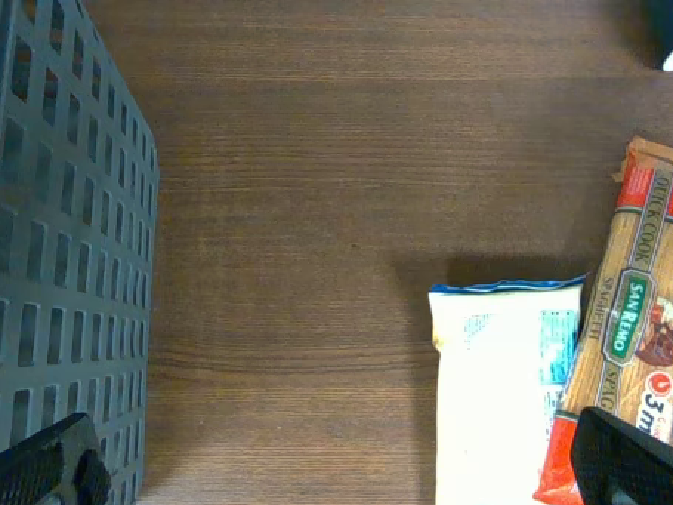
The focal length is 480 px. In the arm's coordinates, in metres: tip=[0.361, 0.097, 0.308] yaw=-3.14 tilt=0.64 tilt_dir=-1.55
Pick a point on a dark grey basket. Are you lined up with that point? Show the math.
Dark grey basket: pixel (33, 330)
Where the gripper would land if it went straight down: (344, 378)
Gap right in the picture ≈ -0.142 m
Gap up in the picture ≈ 0.027 m
Picture right, in the arm's axes = (cos(yaw), sin(yaw)) = (cos(-3.14), sin(-3.14)) = (-1.000, -0.002)
Picture up, in the arm's axes = (-sin(yaw), cos(yaw)) = (0.002, -1.000)
Move = gap right · picture right + gap up · picture up = -0.142 · (-1.000, -0.002) + 0.027 · (0.002, -1.000) = (0.142, -0.027) m
Goal = tip + move = (0.361, 0.097) + (0.142, -0.027) = (0.503, 0.070) m
Distance to move = √(0.142² + (-0.027)²) = 0.145 m
Lined up (within 0.02 m)? 0.145 ≥ 0.02, so no
